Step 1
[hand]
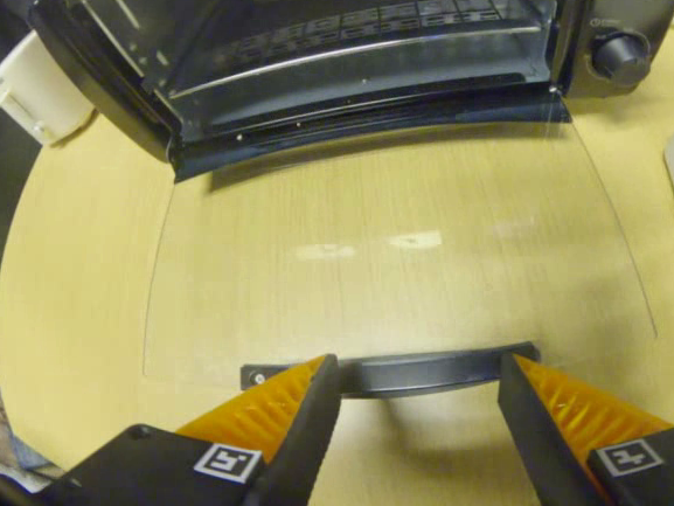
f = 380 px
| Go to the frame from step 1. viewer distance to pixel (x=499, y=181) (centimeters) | 20.9 |
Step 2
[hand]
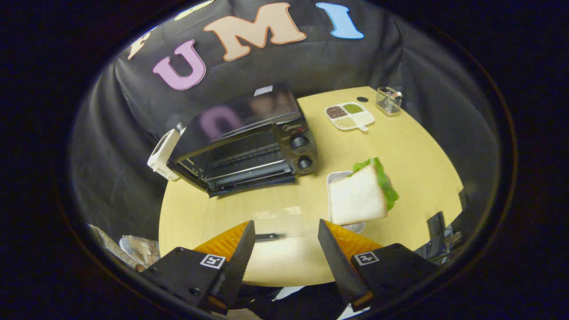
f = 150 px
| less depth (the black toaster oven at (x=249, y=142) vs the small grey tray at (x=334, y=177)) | small grey tray |
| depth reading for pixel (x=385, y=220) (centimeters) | 26.0 |
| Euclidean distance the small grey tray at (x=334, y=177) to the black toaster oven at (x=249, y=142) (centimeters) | 27.7 |
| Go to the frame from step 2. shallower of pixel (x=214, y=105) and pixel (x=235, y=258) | pixel (x=235, y=258) |
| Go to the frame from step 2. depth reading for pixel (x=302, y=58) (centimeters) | 46.6 |
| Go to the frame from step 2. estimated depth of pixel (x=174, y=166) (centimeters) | 27.7 |
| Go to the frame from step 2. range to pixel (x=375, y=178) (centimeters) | 21.3 |
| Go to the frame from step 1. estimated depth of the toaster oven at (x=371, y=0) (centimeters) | 23.7 |
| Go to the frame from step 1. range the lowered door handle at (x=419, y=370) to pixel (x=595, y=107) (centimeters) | 23.5 |
